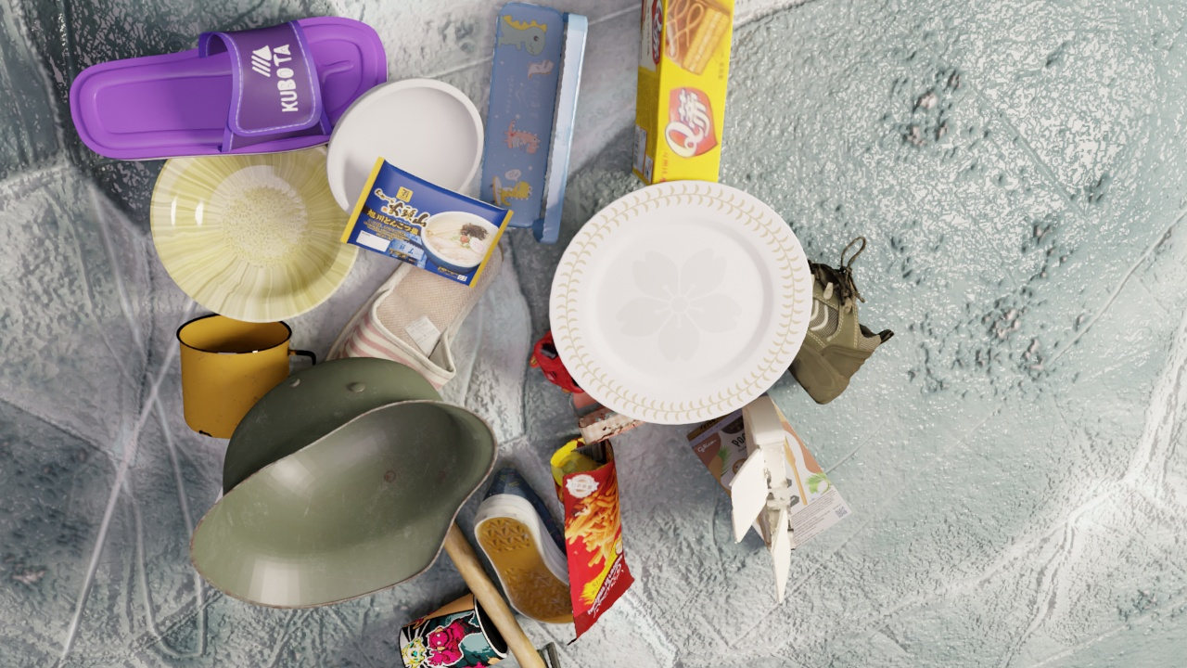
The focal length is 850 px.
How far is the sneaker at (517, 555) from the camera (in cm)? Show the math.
Opposite edges: (493, 477), (571, 623)
Real size parallel to the image plane ≈ 18.4 cm
Size in pixels = sqrt((571 - 493)^2 + (623 - 477)^2) = 166 px
Distance from the camera = focal length * real size / size in pixels = 850 * 18.4 / 166 = 94.2 cm
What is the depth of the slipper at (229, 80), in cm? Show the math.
Opposite edges: (71, 116), (387, 72)
Real size parallel to the image plane ≈ 27.0 cm
Size in pixels = sqrt((387 - 71)^2 + (116 - 72)^2) = 319 px
Distance from the camera = focal length * real size / size in pixels = 850 * 27.0 / 319 = 71.9 cm
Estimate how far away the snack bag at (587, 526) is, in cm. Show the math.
Opposite edges: (575, 438), (600, 616)
Real size parallel to the image plane ≈ 19.5 cm
Size in pixels = sqrt((600 - 575)^2 + (616 - 438)^2) = 180 px
Distance from the camera = focal length * real size / size in pixels = 850 * 19.5 / 180 = 92.1 cm
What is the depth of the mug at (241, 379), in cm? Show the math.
Opposite edges: (180, 361), (314, 361)
Real size parallel to the image plane ≈ 13.0 cm
Size in pixels = 314 - 180 = 134 px
Distance from the camera = focal length * real size / size in pixels = 850 * 13.0 / 134 = 82.5 cm
